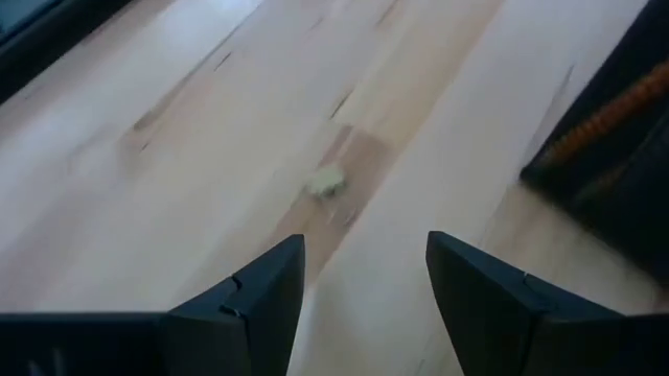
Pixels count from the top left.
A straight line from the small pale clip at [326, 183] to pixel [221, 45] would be 5in long.
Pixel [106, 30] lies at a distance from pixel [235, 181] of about 7in.
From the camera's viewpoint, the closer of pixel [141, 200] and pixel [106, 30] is pixel [141, 200].
